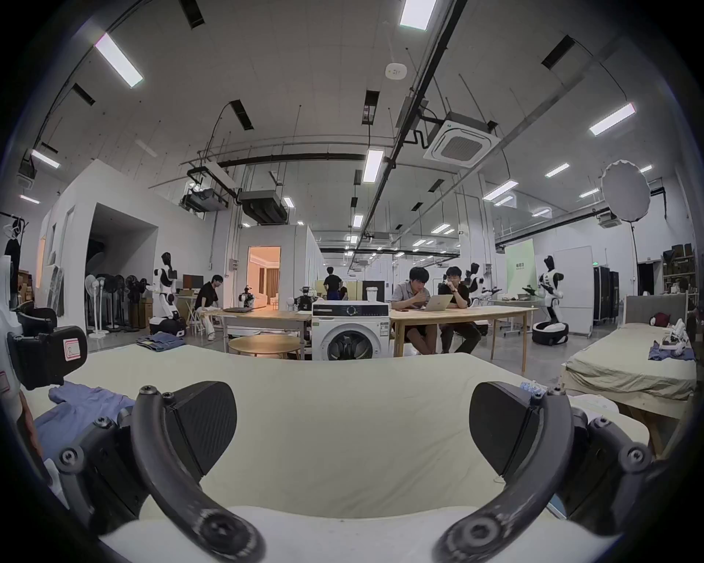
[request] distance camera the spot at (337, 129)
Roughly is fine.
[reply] Roughly 471 cm.
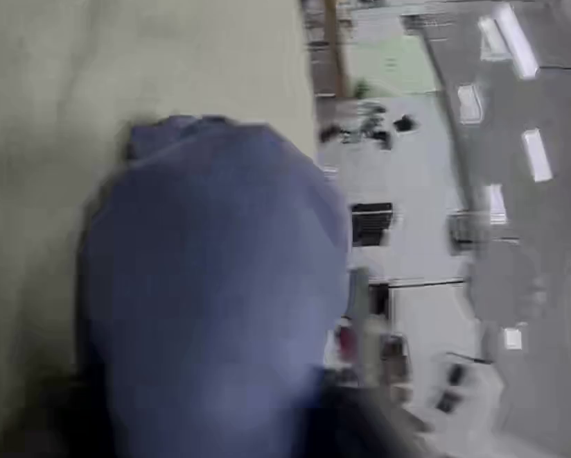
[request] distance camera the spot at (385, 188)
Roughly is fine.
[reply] Roughly 571 cm.
